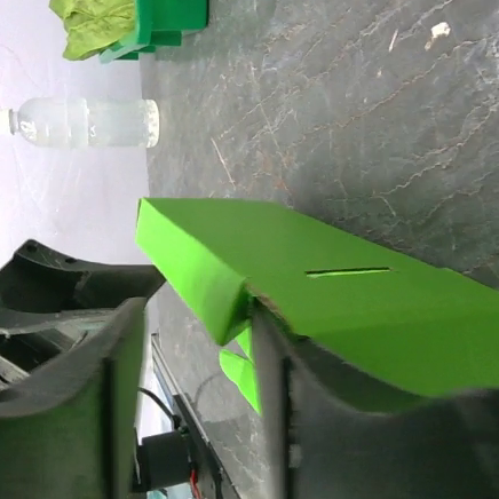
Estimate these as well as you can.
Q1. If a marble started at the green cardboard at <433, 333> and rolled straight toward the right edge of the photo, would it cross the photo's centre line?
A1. no

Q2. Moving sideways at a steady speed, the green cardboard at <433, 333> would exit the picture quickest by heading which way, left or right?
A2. right

